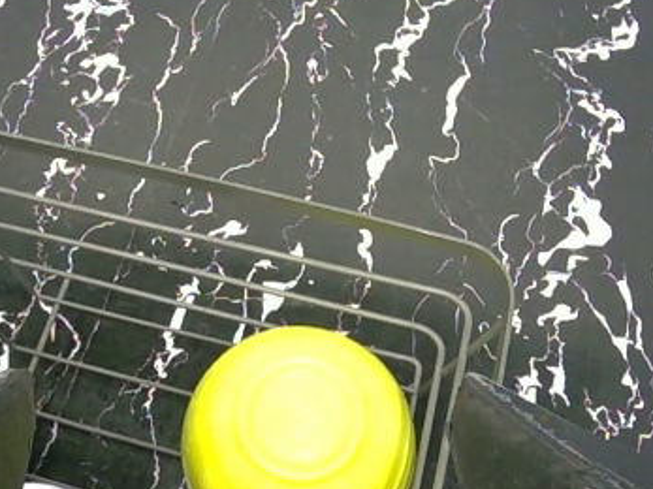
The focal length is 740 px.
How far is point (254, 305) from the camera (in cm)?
41.2
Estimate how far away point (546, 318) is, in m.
0.403
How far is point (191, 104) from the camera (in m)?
0.469
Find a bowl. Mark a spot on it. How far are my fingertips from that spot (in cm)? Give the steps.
Where the fingertips would meet: at (234, 392), depth: about 14.9 cm
Bowl: at (300, 429), depth: about 30.0 cm
Forward = object depth - fingertip depth = 30.0 - 14.9 = 15.1 cm
Right of the fingertips: about 2.5 cm
Down from the fingertips: about 3.5 cm
Total distance = sqrt(forward^2 + right^2 + down^2) = sqrt(15.1^2 + 2.5^2 + 3.5^2) = 15.7 cm
